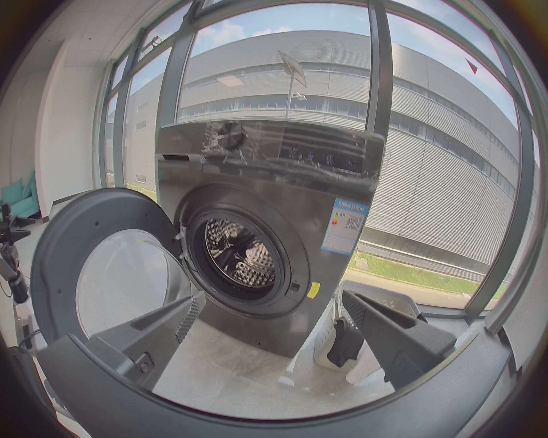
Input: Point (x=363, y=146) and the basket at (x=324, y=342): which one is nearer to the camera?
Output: Pretty sure it's point (x=363, y=146).
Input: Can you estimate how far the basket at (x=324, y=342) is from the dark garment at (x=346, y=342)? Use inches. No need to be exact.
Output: approx 7 inches
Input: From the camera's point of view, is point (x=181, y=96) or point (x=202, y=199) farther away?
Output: It would be point (x=181, y=96).
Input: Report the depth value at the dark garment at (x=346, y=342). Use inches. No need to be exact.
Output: About 14 inches from the camera.
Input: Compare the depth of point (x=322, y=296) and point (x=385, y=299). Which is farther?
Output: Point (x=385, y=299) is deeper.
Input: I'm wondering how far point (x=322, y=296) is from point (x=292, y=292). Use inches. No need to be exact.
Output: It comes to 3 inches.
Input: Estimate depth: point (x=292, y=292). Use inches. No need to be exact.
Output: Its depth is about 15 inches.
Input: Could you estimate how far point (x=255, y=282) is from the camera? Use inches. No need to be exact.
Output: 22 inches from the camera.
